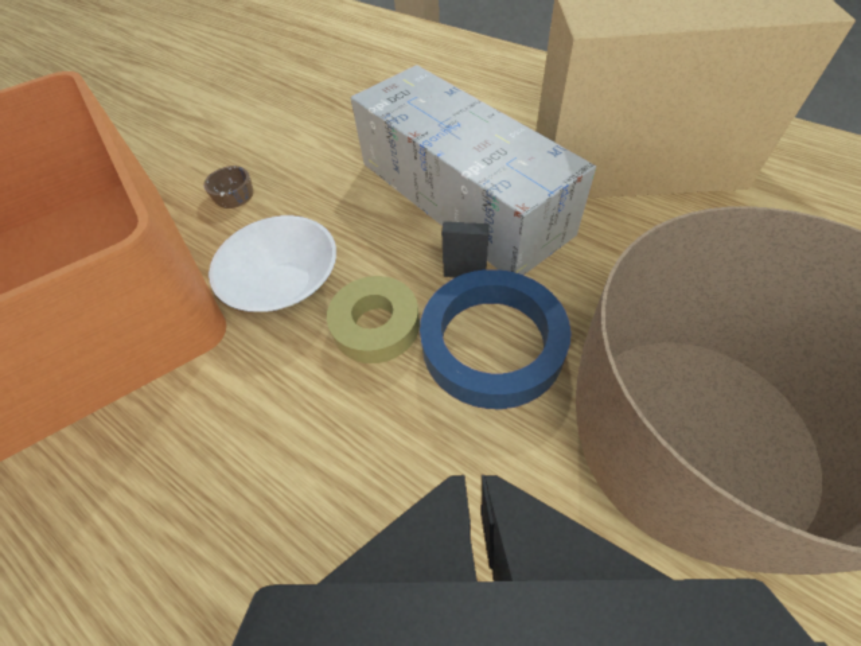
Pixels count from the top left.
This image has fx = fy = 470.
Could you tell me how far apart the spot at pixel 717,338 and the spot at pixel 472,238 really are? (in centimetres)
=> roughly 18.7 cm
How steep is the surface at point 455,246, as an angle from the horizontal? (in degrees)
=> roughly 90 deg
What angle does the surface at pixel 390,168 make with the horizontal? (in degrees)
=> roughly 90 deg
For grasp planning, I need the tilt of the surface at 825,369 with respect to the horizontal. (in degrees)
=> roughly 80 deg
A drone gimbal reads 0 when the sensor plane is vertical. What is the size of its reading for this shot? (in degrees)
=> roughly 55 deg
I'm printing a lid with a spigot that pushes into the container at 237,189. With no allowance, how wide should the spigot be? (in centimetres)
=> roughly 3.8 cm
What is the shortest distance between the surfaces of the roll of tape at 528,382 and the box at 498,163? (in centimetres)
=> roughly 0.9 cm
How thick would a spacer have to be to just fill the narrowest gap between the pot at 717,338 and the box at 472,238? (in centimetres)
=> roughly 10.3 cm
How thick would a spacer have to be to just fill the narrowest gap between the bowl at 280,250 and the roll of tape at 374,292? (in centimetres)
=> roughly 1.3 cm
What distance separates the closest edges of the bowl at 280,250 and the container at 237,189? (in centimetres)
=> roughly 6.6 cm
